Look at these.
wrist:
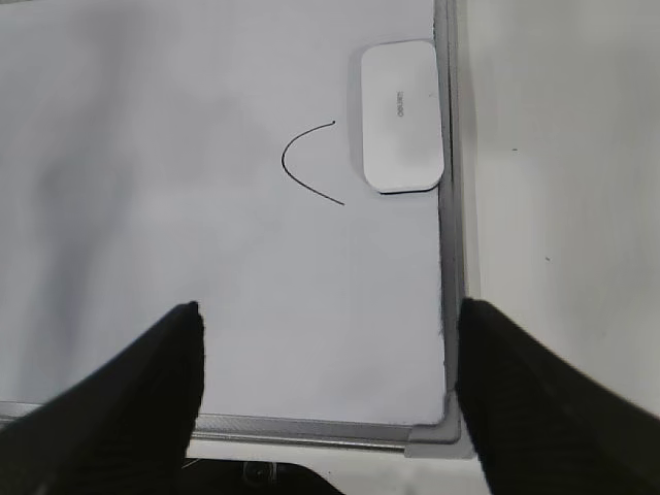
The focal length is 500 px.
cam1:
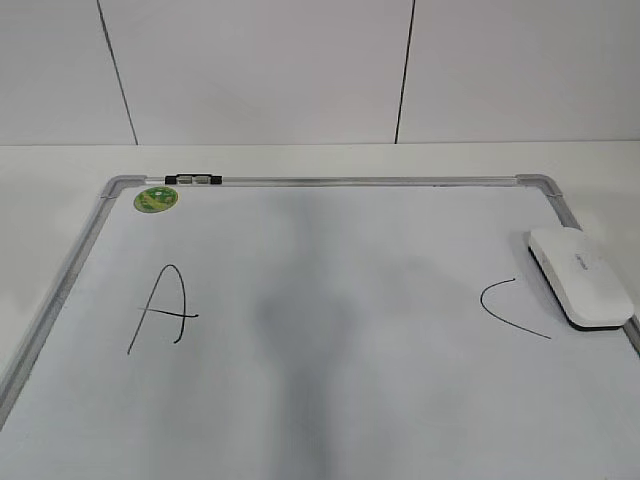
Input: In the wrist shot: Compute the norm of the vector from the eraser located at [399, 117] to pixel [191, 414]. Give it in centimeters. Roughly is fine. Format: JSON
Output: {"estimate_cm": 34}
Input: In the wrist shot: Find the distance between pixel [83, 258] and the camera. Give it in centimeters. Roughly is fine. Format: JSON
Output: {"estimate_cm": 45}
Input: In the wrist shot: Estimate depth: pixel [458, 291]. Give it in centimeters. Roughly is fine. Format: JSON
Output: {"estimate_cm": 38}
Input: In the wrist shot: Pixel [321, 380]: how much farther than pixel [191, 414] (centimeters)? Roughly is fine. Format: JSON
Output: {"estimate_cm": 27}
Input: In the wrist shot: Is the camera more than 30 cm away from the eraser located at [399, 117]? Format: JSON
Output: {"estimate": true}
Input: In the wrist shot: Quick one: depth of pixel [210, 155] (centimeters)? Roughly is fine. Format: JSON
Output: {"estimate_cm": 45}
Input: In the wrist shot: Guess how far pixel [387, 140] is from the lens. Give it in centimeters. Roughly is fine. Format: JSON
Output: {"estimate_cm": 40}
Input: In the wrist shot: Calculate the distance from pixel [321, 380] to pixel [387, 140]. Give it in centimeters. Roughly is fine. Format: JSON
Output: {"estimate_cm": 19}
